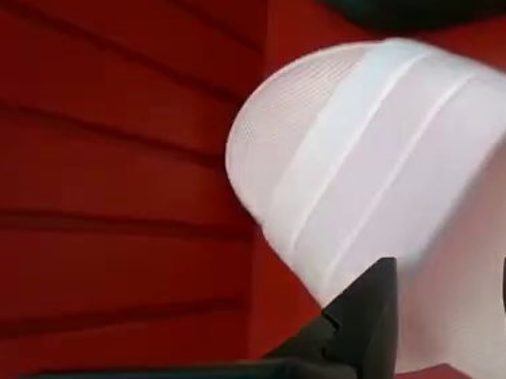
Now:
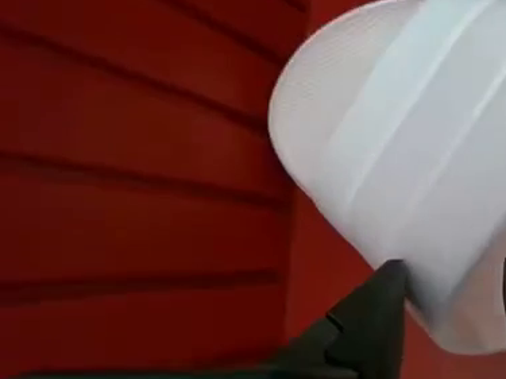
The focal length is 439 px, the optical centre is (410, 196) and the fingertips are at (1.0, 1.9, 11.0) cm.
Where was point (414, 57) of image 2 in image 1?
[352, 108]
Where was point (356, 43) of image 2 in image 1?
[304, 90]
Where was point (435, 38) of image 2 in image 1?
[369, 92]
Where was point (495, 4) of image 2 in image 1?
[421, 63]
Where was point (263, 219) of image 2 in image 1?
[225, 250]
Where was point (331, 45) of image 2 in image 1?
[282, 90]
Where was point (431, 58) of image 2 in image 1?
[365, 110]
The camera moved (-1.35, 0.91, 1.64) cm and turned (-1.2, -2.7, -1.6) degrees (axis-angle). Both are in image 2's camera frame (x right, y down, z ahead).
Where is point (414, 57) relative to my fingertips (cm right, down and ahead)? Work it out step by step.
Same point in image 1: (352, 108)
Lens distortion: small
Corrected for the turn = (352, 108) rotated by (1.2, 2.7, 1.6) degrees = (375, 98)
Disparity in y = 98 − 57 = 41 px
Pixels from centre = 98 − 196 = -98 px
Depth = (focal length × move down − pixels from centre × move ahead) / disparity = (439 × 0.91 − (-98) × 1.64) / 41 = (399.49 − (-160.72)) / 41 = 560.21 / 41 = 13.7 cm
Right of the camera = (x − centre x) × depth / focal length = (414 − 410) × 13.7 / 439 = 0.1 cm
Down from the camera = (y − centre y) × depth / focal length = (57 − 196) × 13.7 / 439 = -4.3 cm
From the fingertips = (right, down, depth) − fingertips = (0.1, -4.3, 13.7) − (1.0, 1.9, 11.0) = (-0.9, -6.2, 2.7) cm
Between the fingers? no
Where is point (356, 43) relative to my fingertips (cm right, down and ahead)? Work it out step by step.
Same point in image 1: (304, 90)
Lens distortion: small
Corrected for the turn = (304, 90) rotated by (1.2, 2.7, 1.6) degrees = (328, 79)
Disparity in y = 79 − 43 = 36 px
Pixels from centre = 79 − 196 = -117 px
Depth = (focal length × move down − pixels from centre × move ahead) / disparity = (439 × 0.91 − (-117) × 1.64) / 36 = (399.49 − (-191.88)) / 36 = 591.37 / 36 = 16.4 cm
Right of the camera = (x − centre x) × depth / focal length = (356 − 410) × 16.4 / 439 = -2.0 cm
Down from the camera = (y − centre y) × depth / focal length = (43 − 196) × 16.4 / 439 = -5.7 cm
From the fingertips = (right, down, depth) − fingertips = (-2.0, -5.7, 16.4) − (1.0, 1.9, 11.0) = (-3.0, -7.6, 5.4) cm
Between the fingers? no
